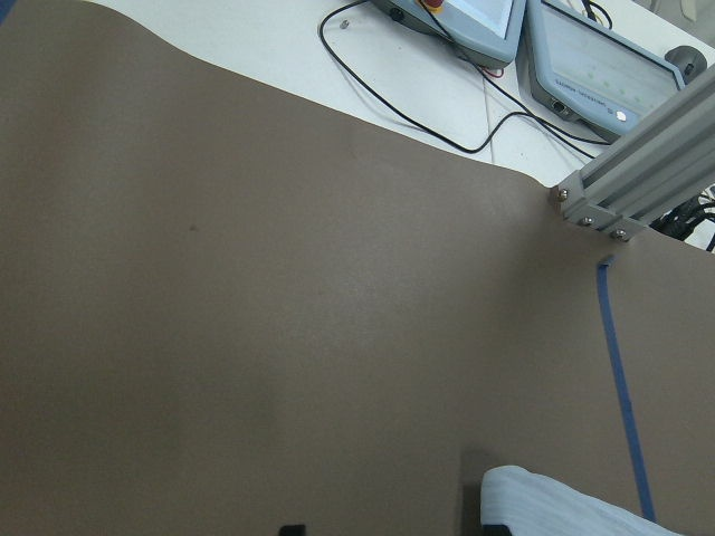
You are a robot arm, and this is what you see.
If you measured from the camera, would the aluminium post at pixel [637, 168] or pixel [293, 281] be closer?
Pixel [293, 281]
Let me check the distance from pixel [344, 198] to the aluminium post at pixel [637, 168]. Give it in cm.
19cm
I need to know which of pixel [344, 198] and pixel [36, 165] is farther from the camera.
Pixel [344, 198]
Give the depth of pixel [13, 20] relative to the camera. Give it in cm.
27cm
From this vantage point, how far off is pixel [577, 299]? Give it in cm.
36cm
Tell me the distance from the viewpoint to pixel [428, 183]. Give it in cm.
35cm
